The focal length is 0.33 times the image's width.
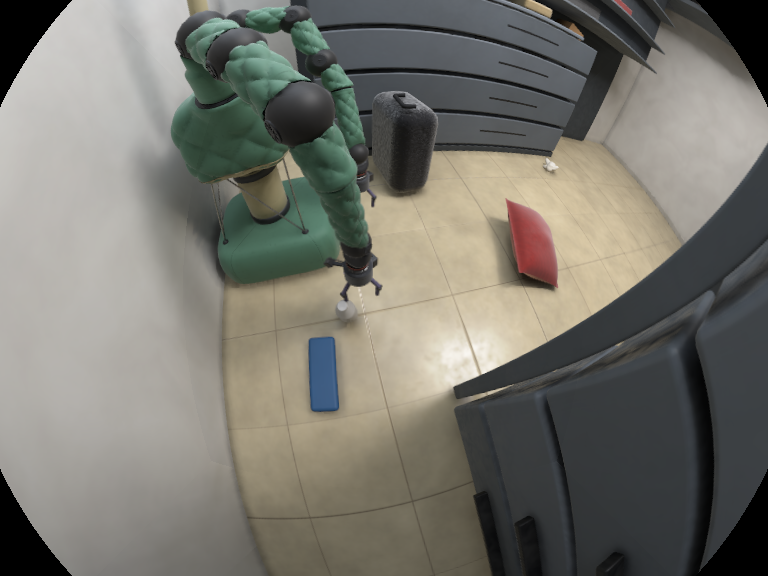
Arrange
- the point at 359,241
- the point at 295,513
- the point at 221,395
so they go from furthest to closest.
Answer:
1. the point at 221,395
2. the point at 295,513
3. the point at 359,241

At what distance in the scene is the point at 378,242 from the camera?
1.135 metres

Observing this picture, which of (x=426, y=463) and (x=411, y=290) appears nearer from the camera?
(x=426, y=463)

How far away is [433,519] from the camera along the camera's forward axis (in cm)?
60.9

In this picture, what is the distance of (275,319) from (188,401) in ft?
1.542

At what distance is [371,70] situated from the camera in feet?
3.331

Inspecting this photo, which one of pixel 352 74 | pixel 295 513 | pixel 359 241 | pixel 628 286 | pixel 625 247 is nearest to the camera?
pixel 359 241

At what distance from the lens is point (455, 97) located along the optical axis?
1.177 meters

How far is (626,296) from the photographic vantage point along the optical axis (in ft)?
0.634

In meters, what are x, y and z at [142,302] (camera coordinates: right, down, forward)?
(-0.638, 0.038, 0.461)

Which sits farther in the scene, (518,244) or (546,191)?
(546,191)

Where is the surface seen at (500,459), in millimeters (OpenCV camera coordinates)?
(266, 392, 451)

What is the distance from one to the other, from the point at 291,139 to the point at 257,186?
58.7 centimetres

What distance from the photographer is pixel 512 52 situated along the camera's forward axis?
892mm

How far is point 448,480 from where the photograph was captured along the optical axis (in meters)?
0.683

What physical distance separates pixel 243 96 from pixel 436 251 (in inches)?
38.48

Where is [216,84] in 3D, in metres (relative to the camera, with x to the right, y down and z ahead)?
(-0.359, -0.436, 0.339)

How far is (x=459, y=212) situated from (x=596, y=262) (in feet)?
3.001

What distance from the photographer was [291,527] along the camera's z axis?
0.569 m

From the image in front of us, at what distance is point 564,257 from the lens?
45.35 inches

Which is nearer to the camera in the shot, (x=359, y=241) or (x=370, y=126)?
(x=359, y=241)

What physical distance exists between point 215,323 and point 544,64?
7.518 feet

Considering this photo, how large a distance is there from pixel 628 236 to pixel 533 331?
4.707ft
